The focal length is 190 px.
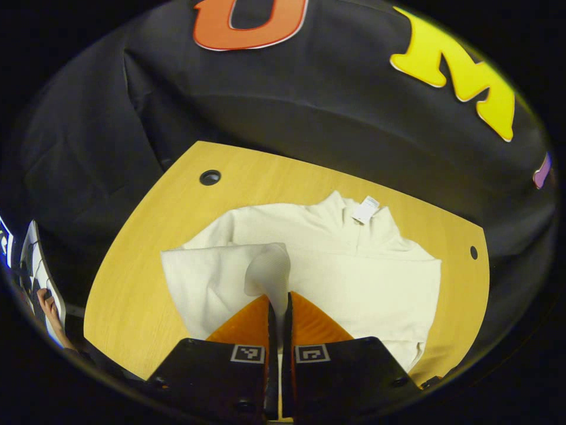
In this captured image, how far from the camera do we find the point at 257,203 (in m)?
0.40

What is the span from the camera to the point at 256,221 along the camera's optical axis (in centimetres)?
35.8

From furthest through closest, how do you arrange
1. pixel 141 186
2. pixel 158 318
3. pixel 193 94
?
pixel 141 186 → pixel 193 94 → pixel 158 318

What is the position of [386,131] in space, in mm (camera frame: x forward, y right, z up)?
(294, 198, 177)

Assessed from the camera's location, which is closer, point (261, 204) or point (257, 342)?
point (257, 342)

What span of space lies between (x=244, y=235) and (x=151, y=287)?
21.9 cm

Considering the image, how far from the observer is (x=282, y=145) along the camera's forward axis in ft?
1.38

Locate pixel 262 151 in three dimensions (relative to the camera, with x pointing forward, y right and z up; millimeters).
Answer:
(481, -56, 184)

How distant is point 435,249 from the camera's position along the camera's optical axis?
0.37m

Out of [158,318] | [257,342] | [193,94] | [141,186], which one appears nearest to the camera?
[257,342]

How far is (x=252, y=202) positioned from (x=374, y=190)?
0.31 m

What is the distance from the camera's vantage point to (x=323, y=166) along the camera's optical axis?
0.44 metres

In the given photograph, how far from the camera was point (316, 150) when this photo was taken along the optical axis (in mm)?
401

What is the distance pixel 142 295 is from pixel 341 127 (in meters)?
0.53

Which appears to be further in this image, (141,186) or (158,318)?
(141,186)

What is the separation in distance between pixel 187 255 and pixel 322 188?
12.96 inches

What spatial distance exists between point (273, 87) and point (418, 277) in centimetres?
53.5

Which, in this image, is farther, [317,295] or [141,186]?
[141,186]

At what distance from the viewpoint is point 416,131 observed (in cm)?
26.1

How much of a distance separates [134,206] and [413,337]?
99.1 centimetres

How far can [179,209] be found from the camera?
1.231 ft

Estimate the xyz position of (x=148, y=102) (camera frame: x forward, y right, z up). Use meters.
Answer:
(0.356, -0.398, 0.374)

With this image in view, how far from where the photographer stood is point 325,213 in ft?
1.27
